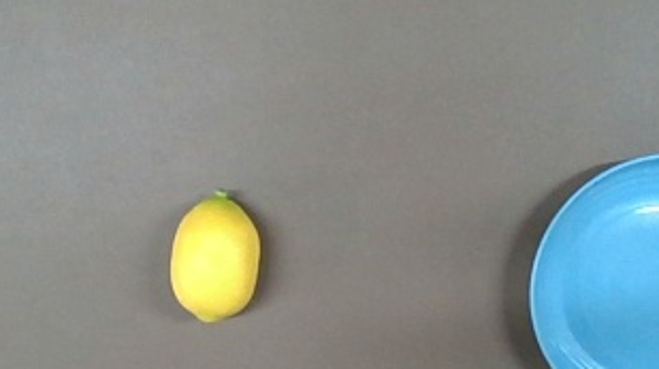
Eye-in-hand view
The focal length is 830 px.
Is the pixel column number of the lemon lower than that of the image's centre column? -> yes
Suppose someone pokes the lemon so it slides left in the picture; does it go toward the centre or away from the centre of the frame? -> away from the centre
